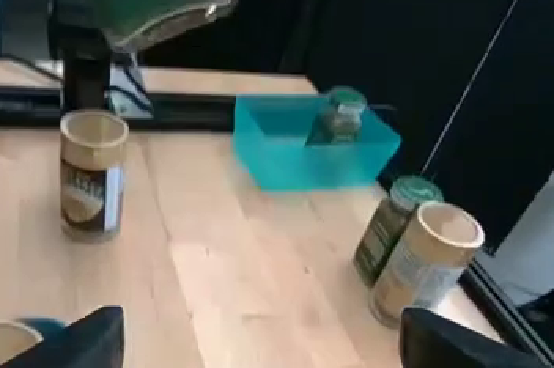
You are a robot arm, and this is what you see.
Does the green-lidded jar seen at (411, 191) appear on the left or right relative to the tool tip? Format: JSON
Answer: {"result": "right"}
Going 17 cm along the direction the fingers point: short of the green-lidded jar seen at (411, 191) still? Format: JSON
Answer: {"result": true}
